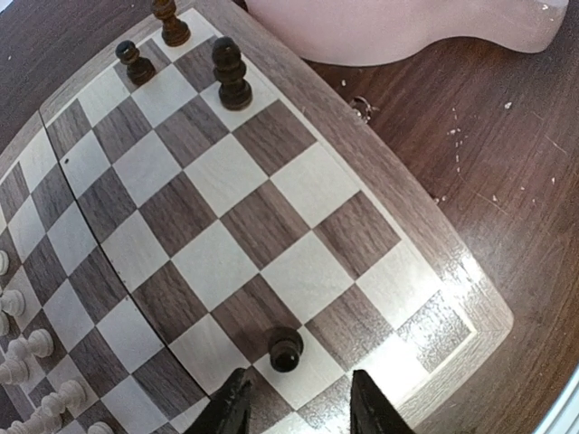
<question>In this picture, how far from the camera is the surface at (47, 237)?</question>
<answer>13.3 centimeters</answer>
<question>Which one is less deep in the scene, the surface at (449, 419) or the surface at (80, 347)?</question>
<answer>the surface at (80, 347)</answer>
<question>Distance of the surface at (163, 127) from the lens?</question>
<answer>14.1 centimeters</answer>
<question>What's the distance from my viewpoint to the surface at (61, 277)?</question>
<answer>13.0 centimeters</answer>
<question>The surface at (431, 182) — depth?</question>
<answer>16.5 centimeters</answer>
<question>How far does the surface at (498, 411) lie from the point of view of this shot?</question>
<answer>14.6 centimeters</answer>
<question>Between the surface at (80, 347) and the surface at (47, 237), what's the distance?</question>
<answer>6.4 centimeters</answer>
